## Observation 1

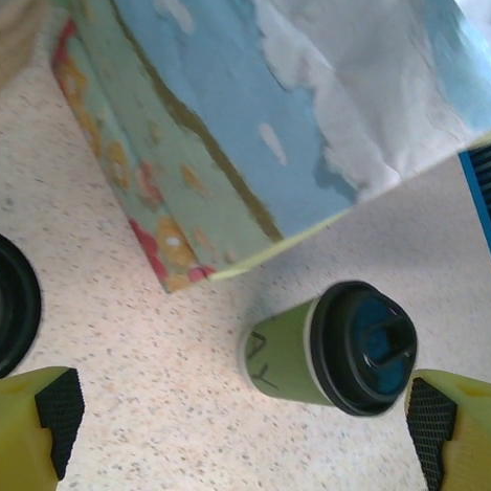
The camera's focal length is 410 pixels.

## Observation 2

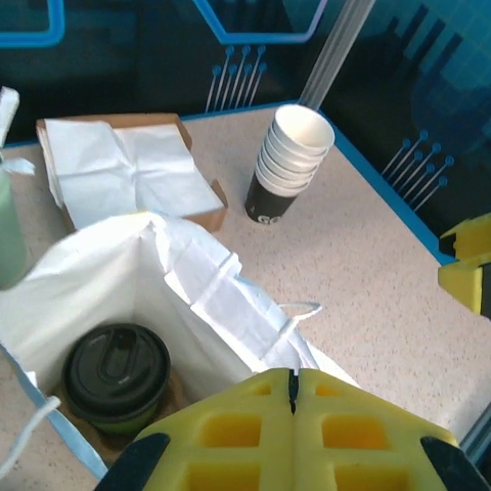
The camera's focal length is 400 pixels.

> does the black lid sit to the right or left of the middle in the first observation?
right
